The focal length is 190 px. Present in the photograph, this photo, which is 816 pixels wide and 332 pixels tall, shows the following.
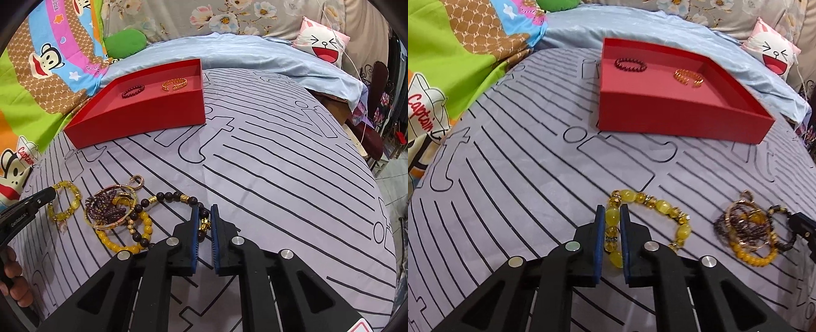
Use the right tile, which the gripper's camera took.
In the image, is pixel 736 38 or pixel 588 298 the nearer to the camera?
pixel 588 298

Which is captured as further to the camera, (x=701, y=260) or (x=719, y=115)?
(x=719, y=115)

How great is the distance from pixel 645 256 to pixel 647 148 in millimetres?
134

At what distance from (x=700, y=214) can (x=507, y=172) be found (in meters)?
0.180

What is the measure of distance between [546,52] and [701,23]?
3.927 ft

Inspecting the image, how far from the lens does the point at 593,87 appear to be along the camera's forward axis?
0.261 metres

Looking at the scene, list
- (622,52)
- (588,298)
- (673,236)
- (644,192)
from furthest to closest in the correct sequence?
1. (622,52)
2. (644,192)
3. (673,236)
4. (588,298)

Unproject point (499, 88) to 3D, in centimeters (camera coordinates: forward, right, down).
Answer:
(24.7, -18.4, -12.6)

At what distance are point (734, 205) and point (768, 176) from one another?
102 millimetres

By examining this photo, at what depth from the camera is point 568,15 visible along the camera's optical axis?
0.578 meters

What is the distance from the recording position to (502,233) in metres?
0.121

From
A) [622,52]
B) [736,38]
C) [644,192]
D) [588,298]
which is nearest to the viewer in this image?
[588,298]

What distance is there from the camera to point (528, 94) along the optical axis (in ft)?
0.780

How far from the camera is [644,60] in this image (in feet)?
1.129

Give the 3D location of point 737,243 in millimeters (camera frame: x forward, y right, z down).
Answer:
(122, 106, 66)

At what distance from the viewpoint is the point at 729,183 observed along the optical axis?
0.173 m

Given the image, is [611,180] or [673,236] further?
[611,180]

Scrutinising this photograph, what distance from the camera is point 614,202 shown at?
0.482ft

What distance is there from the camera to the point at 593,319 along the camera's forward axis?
0.092 metres

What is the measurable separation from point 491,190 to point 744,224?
0.746 feet

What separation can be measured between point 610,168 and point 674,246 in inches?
3.45

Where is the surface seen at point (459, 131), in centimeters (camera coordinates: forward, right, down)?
(17.8, -19.7, -4.3)

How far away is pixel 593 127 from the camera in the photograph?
0.203 metres
